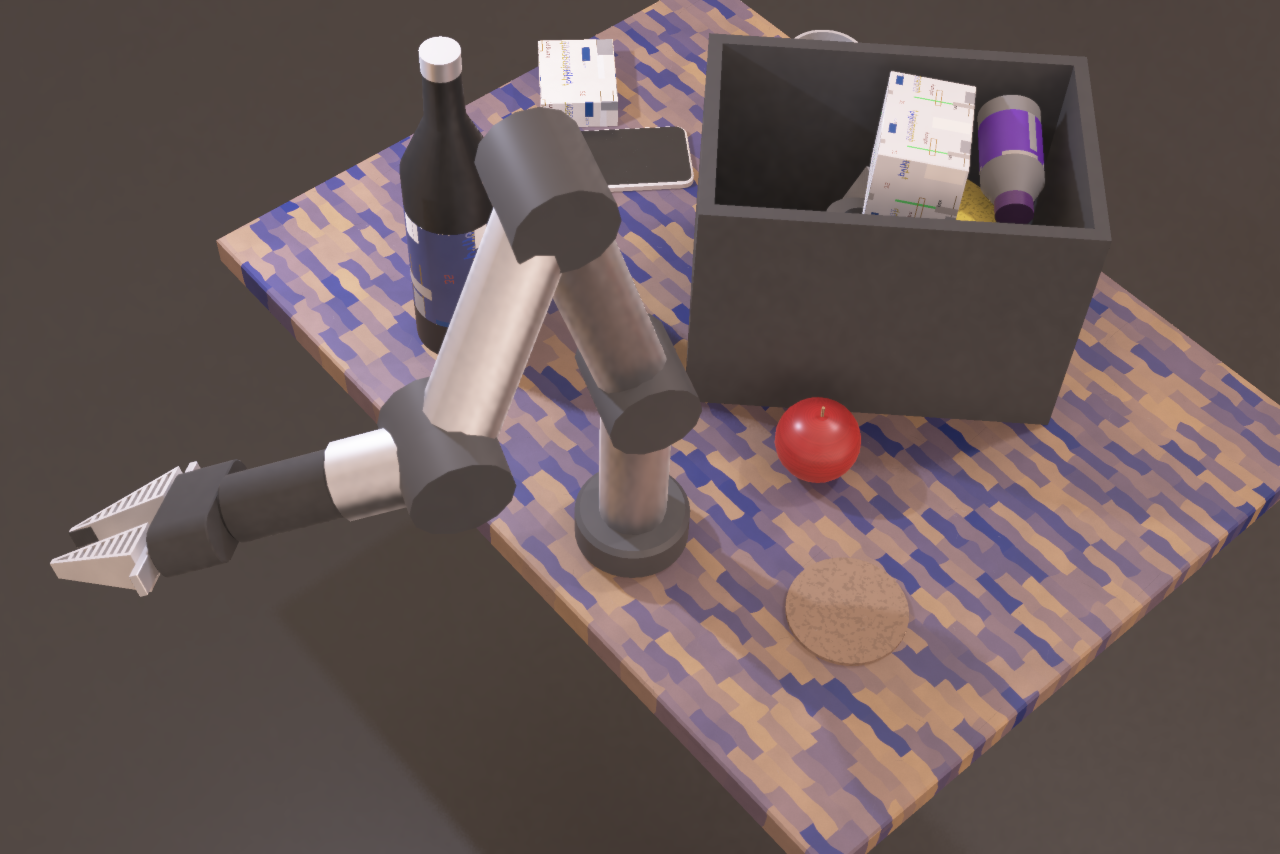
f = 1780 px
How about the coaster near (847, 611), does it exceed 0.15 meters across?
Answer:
no
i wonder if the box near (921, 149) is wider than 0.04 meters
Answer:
yes
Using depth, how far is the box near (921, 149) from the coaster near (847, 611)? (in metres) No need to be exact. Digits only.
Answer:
0.4
